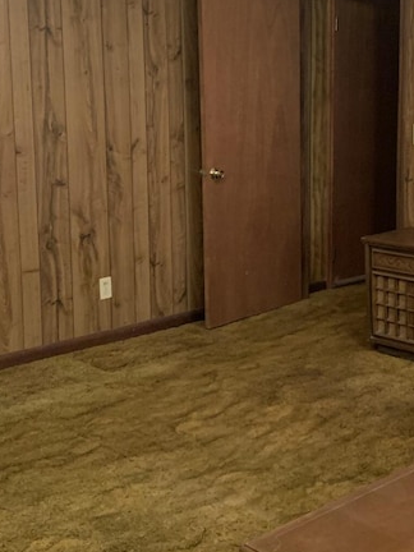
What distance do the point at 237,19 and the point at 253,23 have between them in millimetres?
135

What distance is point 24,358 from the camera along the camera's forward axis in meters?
4.52

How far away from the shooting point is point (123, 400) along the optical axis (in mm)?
3954

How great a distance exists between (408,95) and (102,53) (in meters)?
1.72

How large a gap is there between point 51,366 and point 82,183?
0.96m

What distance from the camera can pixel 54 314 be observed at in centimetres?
462

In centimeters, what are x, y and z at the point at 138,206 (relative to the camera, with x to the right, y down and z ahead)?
(-38, -40, 484)

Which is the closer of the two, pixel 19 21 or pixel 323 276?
pixel 19 21

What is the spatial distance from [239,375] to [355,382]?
57cm

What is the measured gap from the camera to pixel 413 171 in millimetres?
4759

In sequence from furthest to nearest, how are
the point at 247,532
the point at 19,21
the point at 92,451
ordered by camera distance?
the point at 19,21 → the point at 92,451 → the point at 247,532

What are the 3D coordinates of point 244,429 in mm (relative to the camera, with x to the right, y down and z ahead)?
(158, 622, 3567)

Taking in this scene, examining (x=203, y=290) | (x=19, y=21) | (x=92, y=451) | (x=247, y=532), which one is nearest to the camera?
(x=247, y=532)

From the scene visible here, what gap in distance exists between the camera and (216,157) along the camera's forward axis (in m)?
4.85

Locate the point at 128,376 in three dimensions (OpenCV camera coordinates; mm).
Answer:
(-377, 480, 4276)

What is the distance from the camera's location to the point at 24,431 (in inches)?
144

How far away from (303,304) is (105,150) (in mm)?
1666

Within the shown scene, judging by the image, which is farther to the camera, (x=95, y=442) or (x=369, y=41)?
(x=369, y=41)

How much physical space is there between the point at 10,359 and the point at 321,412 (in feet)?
5.47

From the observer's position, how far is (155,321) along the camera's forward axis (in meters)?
5.01

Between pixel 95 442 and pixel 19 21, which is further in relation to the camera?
pixel 19 21

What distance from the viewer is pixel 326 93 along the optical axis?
555 centimetres

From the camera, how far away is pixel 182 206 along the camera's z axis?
5.02m
